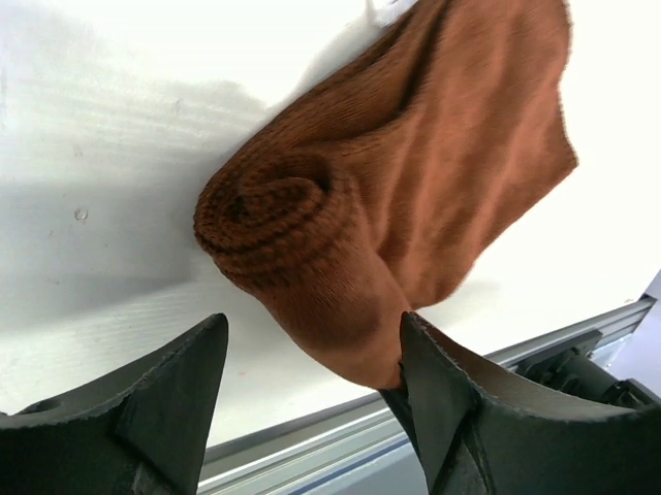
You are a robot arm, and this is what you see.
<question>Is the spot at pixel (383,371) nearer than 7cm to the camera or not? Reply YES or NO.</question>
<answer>NO</answer>
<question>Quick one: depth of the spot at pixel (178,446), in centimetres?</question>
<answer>From where the picture was taken, the spot at pixel (178,446) is about 9.7cm away.</answer>
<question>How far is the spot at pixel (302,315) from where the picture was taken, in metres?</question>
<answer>The camera sees the spot at pixel (302,315) at a depth of 0.145m.</answer>
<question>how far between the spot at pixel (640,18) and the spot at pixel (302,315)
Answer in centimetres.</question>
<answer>The distance from the spot at pixel (640,18) to the spot at pixel (302,315) is 27.2cm.</answer>
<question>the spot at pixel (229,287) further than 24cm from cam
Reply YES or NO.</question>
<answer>NO</answer>
